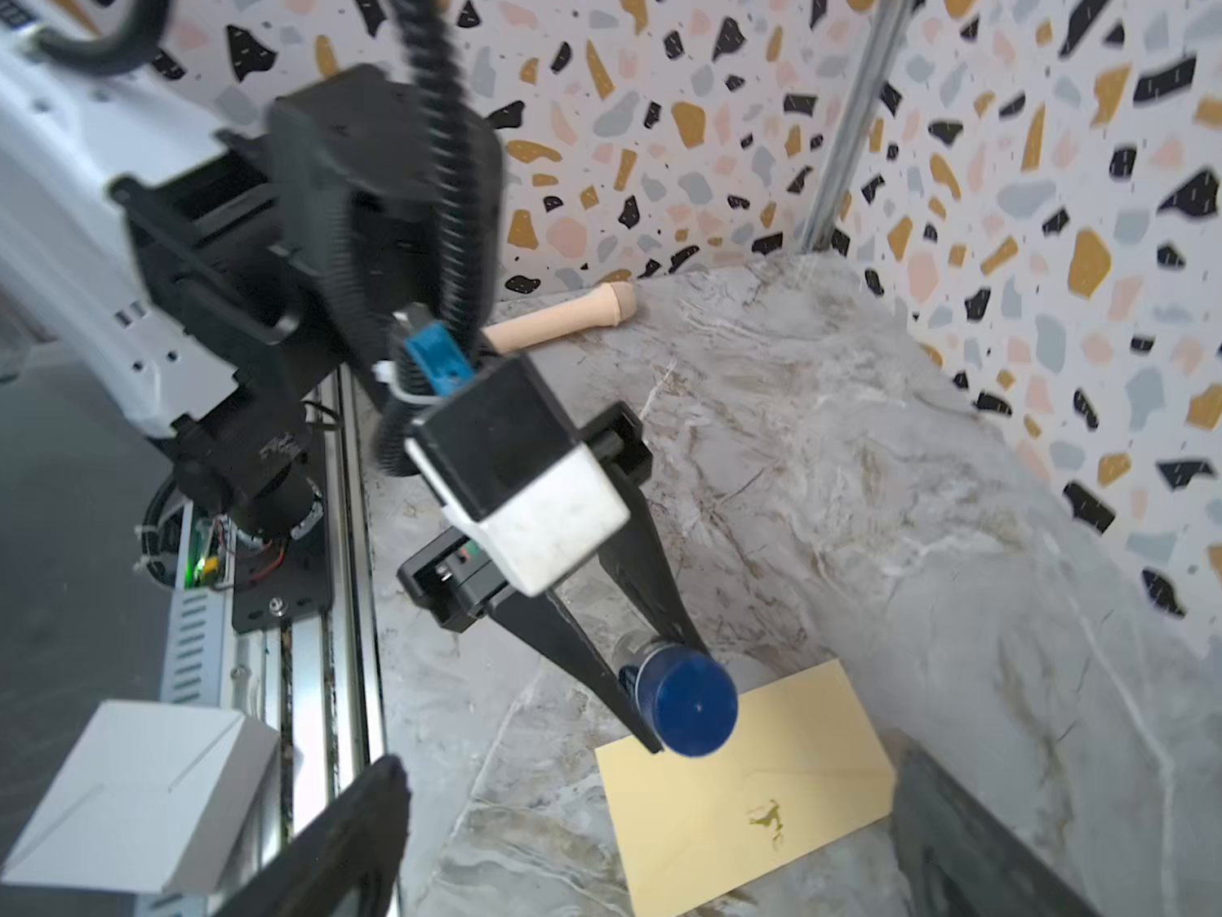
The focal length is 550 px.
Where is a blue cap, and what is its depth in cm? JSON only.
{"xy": [689, 701], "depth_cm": 14.8}
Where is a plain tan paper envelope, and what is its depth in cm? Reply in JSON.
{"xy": [716, 816], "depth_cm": 40.0}
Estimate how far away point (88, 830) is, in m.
0.32
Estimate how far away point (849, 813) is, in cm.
41.2
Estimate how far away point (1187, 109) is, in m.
0.47
